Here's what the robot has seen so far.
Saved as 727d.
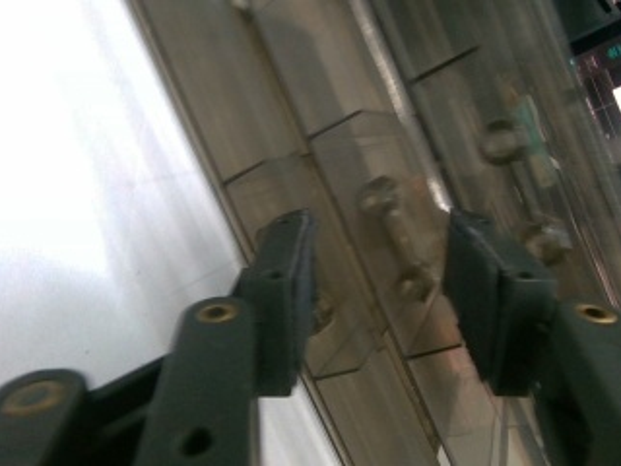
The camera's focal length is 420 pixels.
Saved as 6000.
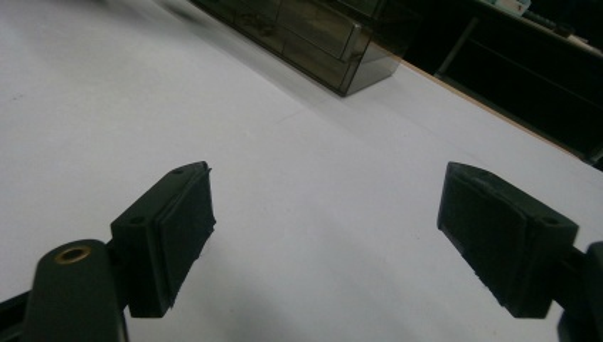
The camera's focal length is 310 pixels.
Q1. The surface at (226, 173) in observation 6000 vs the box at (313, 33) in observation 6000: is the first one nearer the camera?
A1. Yes.

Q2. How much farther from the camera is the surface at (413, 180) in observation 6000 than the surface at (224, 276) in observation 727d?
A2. 0.097m.

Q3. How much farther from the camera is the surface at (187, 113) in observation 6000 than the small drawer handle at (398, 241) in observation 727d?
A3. 0.087m.

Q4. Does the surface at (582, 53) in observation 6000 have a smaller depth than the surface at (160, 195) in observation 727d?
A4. No.

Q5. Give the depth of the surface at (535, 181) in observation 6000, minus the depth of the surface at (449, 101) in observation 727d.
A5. 0.189m.

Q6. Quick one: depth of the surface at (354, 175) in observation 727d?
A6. Approx. 0.116m.

